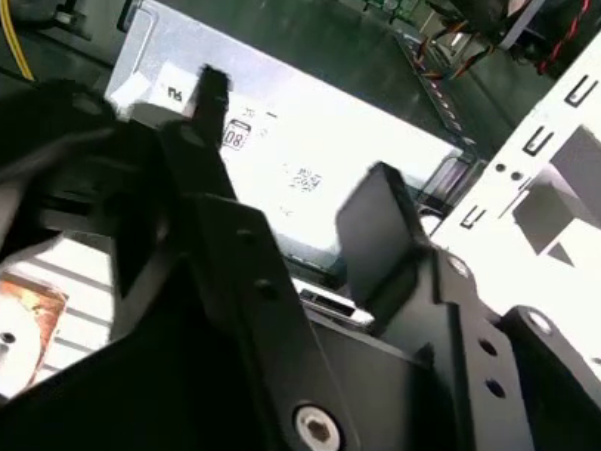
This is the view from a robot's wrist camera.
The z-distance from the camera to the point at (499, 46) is 20.6 cm.
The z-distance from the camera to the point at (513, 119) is 24.4 cm.
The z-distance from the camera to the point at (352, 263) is 14.3 cm.
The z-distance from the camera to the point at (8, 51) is 31.5 cm.
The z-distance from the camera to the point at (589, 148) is 38.6 cm.
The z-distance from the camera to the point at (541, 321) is 12.5 cm.
